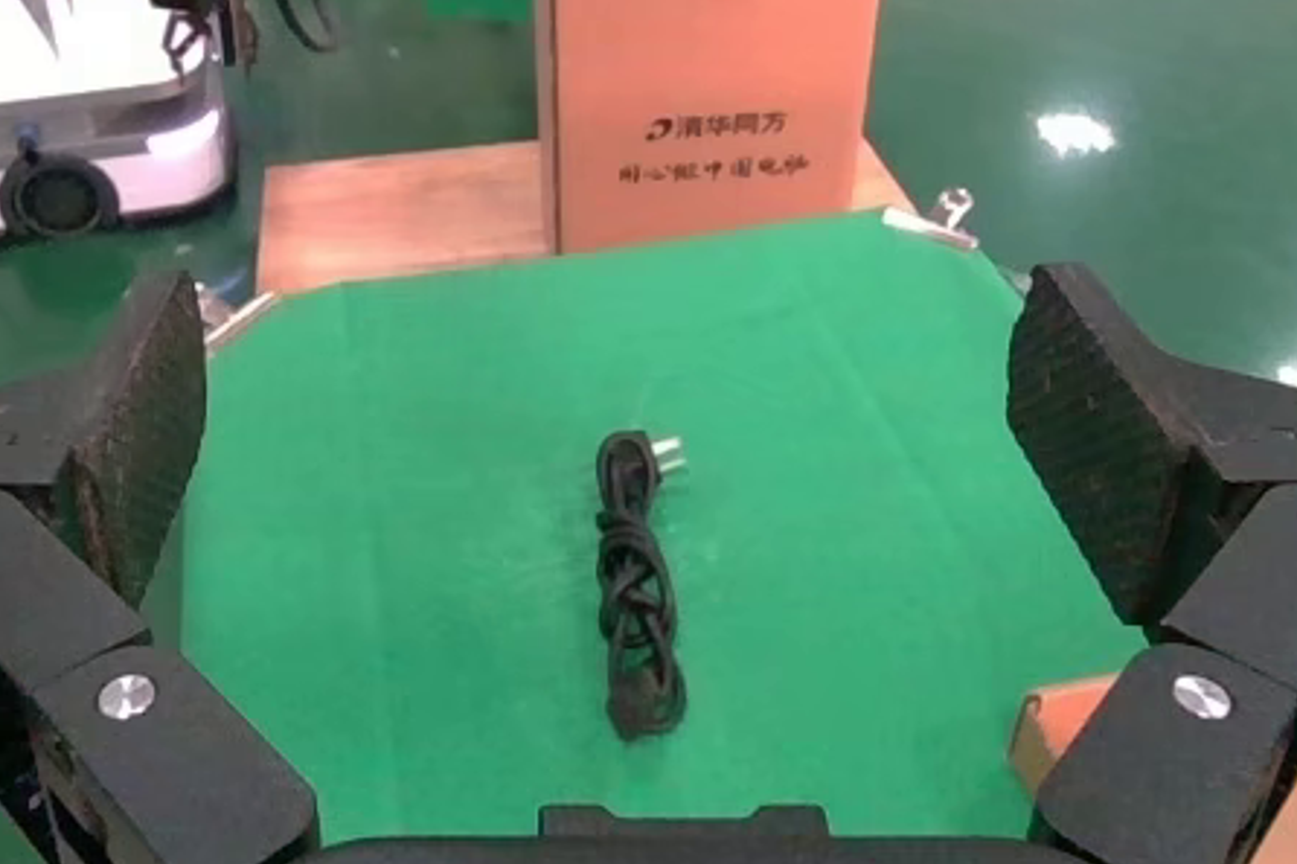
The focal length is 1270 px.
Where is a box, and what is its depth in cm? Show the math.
Location: (702, 100)
Edge pixels: (540, 6), (877, 0)
Apparent size = sqrt((877 - 540)^2 + (6 - 0)^2) = 337 px
Physical size ≈ 41.2 cm
Depth = focal length * physical size / apparent size = 1270 * 41.2 / 337 = 155.3 cm
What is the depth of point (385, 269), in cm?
210.4
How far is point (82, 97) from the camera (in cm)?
216.3
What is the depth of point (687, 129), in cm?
164.6
